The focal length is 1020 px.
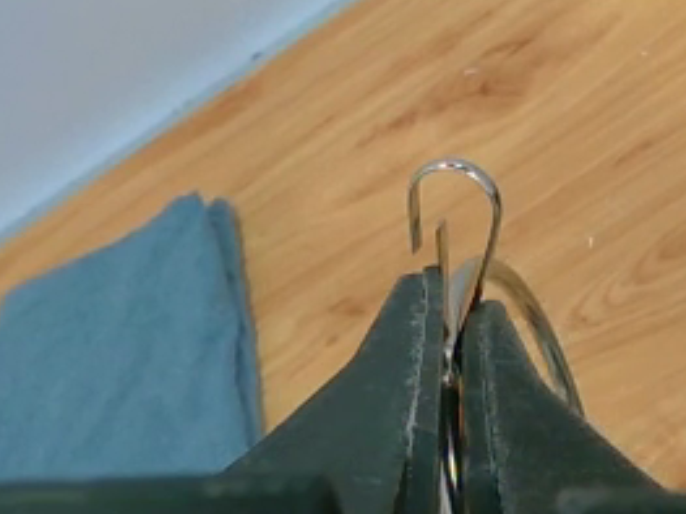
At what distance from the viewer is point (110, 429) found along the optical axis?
2.022 feet

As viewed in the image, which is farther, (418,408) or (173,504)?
(418,408)

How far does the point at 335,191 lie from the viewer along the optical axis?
0.644 metres

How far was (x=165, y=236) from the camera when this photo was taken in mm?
652

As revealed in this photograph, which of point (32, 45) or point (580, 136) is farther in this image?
point (32, 45)

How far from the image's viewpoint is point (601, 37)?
1.949 feet

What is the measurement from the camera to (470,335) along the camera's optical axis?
122 mm

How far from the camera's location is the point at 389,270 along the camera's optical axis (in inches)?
23.19

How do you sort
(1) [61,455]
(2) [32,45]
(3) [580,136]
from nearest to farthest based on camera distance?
1. (3) [580,136]
2. (1) [61,455]
3. (2) [32,45]

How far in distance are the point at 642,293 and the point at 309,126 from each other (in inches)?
10.95

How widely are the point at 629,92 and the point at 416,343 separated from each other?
48.0 cm

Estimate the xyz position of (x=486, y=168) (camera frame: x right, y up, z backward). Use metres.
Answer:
(0.084, 0.052, -0.590)

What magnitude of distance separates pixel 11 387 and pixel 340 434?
2.033 feet

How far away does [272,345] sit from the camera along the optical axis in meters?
0.606

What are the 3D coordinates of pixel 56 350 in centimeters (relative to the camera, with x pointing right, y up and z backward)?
(-17.8, -5.8, -66.8)

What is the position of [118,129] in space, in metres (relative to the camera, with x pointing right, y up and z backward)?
(-0.167, 0.097, -0.786)

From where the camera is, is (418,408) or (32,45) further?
(32,45)

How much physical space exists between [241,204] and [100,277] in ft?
0.328

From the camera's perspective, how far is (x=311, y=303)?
0.607 metres

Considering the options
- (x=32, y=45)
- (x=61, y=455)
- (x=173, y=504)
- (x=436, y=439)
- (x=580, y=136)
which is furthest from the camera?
(x=32, y=45)

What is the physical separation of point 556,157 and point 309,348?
0.177m

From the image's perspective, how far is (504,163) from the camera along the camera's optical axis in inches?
22.98

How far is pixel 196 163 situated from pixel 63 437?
0.679 ft
